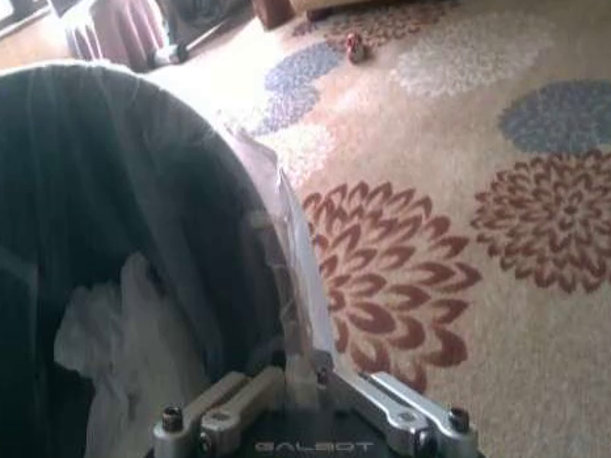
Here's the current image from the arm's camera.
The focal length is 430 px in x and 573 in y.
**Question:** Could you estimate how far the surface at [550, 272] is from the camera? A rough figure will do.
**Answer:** about 64 cm

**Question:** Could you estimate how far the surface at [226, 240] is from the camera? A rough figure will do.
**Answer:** about 20 cm

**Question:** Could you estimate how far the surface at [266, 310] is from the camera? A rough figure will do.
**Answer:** about 19 cm

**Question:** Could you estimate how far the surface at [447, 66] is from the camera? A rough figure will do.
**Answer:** about 123 cm

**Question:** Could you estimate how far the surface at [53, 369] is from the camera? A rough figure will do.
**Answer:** about 22 cm

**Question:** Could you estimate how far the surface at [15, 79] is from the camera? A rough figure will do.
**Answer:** about 18 cm

